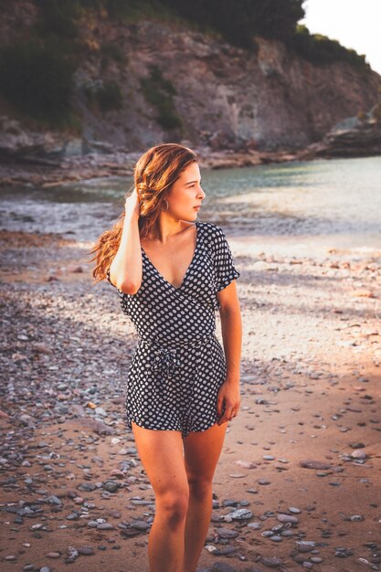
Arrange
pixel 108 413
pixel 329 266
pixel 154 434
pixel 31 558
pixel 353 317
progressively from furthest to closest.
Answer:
pixel 329 266, pixel 353 317, pixel 108 413, pixel 31 558, pixel 154 434

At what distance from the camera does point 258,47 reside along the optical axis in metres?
63.6

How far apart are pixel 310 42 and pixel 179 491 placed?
3051 inches

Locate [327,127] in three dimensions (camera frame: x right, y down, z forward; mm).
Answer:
(15357, -17763, 71750)

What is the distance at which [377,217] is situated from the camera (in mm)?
19656

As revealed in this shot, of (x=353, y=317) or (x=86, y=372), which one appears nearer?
(x=86, y=372)

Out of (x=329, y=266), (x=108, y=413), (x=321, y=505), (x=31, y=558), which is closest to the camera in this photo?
(x=31, y=558)

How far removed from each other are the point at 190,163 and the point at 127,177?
117ft

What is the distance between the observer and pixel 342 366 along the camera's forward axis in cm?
630

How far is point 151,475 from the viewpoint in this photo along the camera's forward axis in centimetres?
249

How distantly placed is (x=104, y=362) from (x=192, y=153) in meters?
3.94

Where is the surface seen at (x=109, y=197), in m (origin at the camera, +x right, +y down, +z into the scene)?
(-3.47, -3.76, 27.30)

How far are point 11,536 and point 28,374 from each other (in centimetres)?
262

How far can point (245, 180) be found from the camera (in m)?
35.4

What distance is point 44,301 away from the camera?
28.1 ft

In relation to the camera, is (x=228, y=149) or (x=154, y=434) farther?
(x=228, y=149)

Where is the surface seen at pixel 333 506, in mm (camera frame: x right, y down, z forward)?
(849, 1306, 3791)

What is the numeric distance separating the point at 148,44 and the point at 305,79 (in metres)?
24.1

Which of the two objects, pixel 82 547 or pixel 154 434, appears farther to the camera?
pixel 82 547

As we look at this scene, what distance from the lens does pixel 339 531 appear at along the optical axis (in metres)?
3.51

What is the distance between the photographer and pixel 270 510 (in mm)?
3775

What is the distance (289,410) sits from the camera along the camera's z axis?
5.30 meters

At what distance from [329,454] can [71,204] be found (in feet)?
71.9
